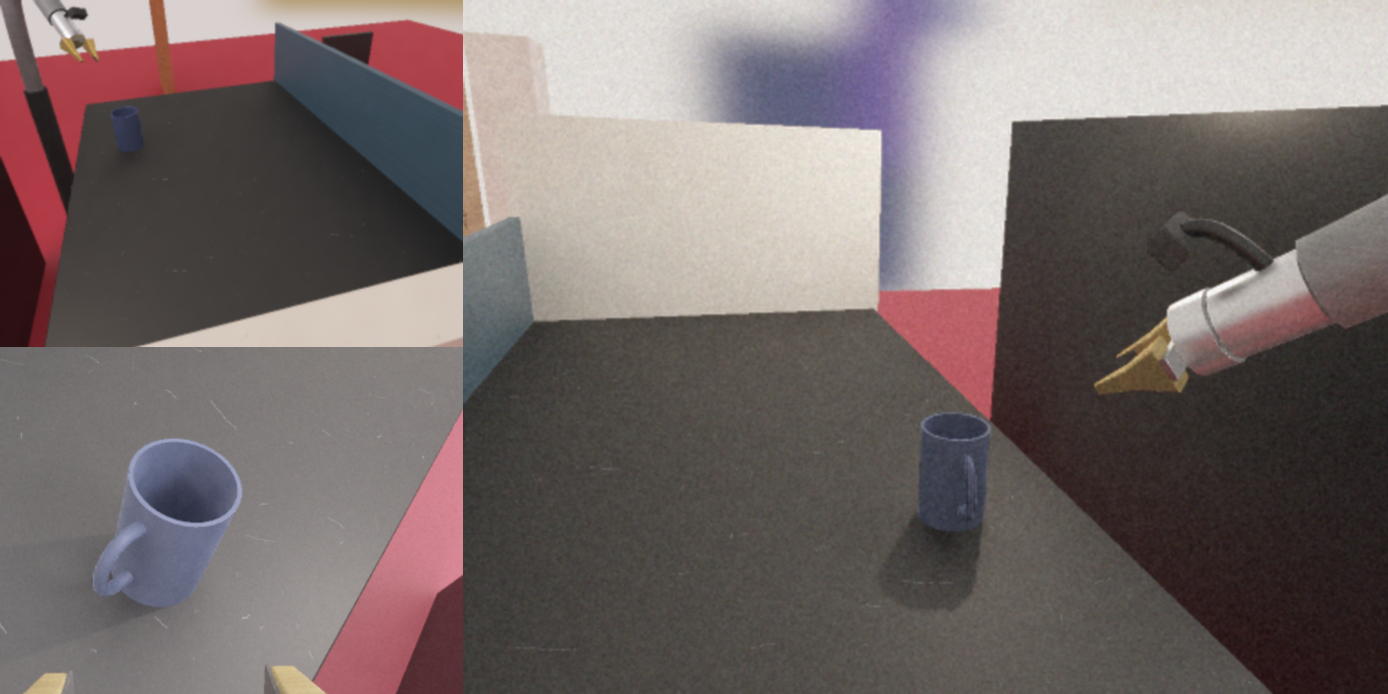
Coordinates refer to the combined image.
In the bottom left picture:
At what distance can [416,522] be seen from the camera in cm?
170.0

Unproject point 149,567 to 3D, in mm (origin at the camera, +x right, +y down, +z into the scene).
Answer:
(-58, 33, 324)

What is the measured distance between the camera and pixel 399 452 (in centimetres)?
59.2

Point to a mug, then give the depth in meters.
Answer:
(165, 541), 0.299 meters

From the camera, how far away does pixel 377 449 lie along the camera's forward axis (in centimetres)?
58.2

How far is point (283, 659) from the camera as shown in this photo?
37.5 centimetres

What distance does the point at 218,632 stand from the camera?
37.0 cm

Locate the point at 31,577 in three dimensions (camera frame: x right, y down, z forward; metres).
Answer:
(-0.155, 0.044, 0.346)

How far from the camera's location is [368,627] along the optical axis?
1363 millimetres

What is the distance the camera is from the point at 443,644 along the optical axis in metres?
1.216

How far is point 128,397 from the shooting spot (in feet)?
1.663
